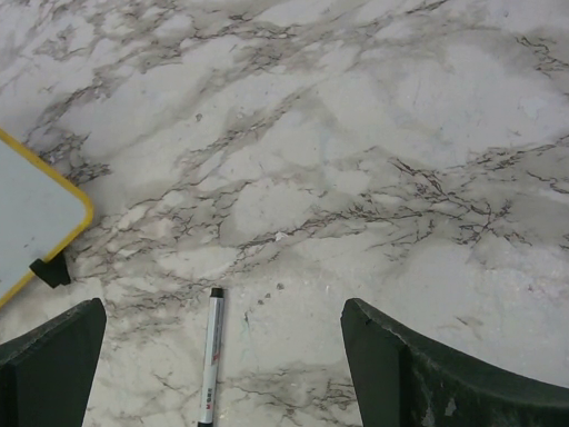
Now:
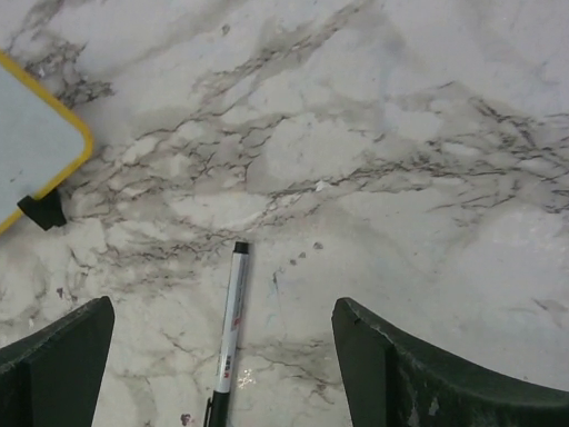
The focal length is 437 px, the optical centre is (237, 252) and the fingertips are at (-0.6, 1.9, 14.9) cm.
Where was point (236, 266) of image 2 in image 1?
[213, 308]
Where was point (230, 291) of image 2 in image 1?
[209, 331]
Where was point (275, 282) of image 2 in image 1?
[246, 321]
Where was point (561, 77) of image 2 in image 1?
[455, 138]
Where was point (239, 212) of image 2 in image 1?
[214, 263]
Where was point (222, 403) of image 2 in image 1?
out of view
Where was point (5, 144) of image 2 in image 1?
[20, 215]
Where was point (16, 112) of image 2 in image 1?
[29, 190]
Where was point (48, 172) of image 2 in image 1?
[55, 238]
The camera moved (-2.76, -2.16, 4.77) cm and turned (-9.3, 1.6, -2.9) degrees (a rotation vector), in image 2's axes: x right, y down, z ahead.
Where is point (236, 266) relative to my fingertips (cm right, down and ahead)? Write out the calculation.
Match in image 1: (213, 308)
Lens distortion: small
With the camera's turn undone = (213, 308) rotated by (9.3, -1.6, 2.9) degrees = (200, 235)
Parallax in x = 200 − 236 = -36 px
Pixels from centre = 200 − 237 = -37 px
Depth = (focal length × move right − pixels from centre × move ahead) / parallax = (437 × (-2.76) − (-37) × 4.77) / (-36) = (-1206.12 − (-176.49)) / (-36) = -1029.63 / (-36) = 28.6 cm
Right of the camera = (x − centre x) × depth / focal length = (236 − 237) × 28.6 / 437 = -0.1 cm
Down from the camera = (y − centre y) × depth / focal length = (266 − 252) × 28.6 / 437 = 0.9 cm
Offset = (right, down, depth) − fingertips = (-0.1, 0.9, 28.6) − (-0.6, 1.9, 14.9) = (0.5, -1.0, 13.7) cm
Between the fingers? no
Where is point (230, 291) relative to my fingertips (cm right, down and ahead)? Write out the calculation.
Match in image 1: (209, 331)
Lens distortion: small
With the camera's turn undone = (209, 331) rotated by (9.3, -1.6, 2.9) degrees = (195, 258)
Parallax in x = 195 − 230 = -35 px
Pixels from centre = 195 − 237 = -42 px
Depth = (focal length × move right − pixels from centre × move ahead) / parallax = (437 × (-2.76) − (-42) × 4.77) / (-35) = (-1206.12 − (-200.34)) / (-35) = -1005.78 / (-35) = 28.7 cm
Right of the camera = (x − centre x) × depth / focal length = (230 − 237) × 28.7 / 437 = -0.5 cm
Down from the camera = (y − centre y) × depth / focal length = (291 − 252) × 28.7 / 437 = 2.6 cm
Offset = (right, down, depth) − fingertips = (-0.5, 2.6, 28.7) − (-0.6, 1.9, 14.9) = (0.1, 0.7, 13.8) cm
Between the fingers? no
